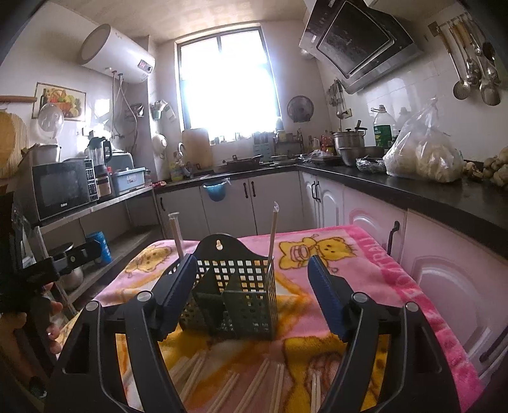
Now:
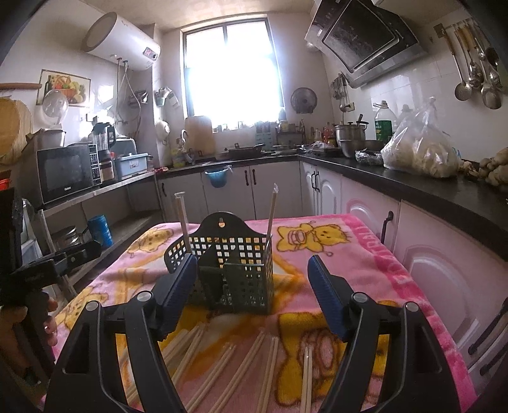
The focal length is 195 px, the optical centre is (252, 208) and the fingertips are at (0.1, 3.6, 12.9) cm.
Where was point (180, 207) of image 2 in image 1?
[175, 228]
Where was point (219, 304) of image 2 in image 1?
[220, 329]
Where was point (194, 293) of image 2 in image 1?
[193, 317]
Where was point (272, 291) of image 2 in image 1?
[275, 314]
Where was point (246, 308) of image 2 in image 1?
[249, 334]
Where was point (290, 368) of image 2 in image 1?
[297, 396]
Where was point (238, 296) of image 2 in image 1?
[240, 320]
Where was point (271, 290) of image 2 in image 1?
[275, 314]
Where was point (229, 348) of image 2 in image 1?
[232, 377]
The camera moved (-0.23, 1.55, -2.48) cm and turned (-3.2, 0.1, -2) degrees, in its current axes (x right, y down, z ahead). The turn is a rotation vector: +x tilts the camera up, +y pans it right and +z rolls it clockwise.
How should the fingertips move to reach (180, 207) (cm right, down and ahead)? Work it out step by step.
In image 1: (175, 228)
Lens distortion: small
Corrected for the turn = (175, 228) rotated by (3.2, -0.1, 2) degrees = (174, 214)
Parallax in y = 214 - 207 = 7 px, too small to triangulate
Depth ≈ 35.1 cm
Right of the camera ≈ -13.7 cm
Down from the camera ≈ -0.3 cm
From the fingertips = (right, down, depth) - fingertips = (-13.7, -0.3, 35.1) - (0.1, 3.6, 12.9) = (-13.8, -3.9, 22.2) cm
Between the fingers? no
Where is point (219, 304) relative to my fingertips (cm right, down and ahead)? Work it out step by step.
In image 1: (220, 329)
Lens distortion: too large to triangulate
Depth ≈ 31.2 cm
Right of the camera ≈ -5.9 cm
Down from the camera ≈ 16.8 cm
From the fingertips = (right, down, depth) - fingertips = (-5.9, 16.8, 31.2) - (0.1, 3.6, 12.9) = (-6.0, 13.2, 18.3) cm
Between the fingers? no
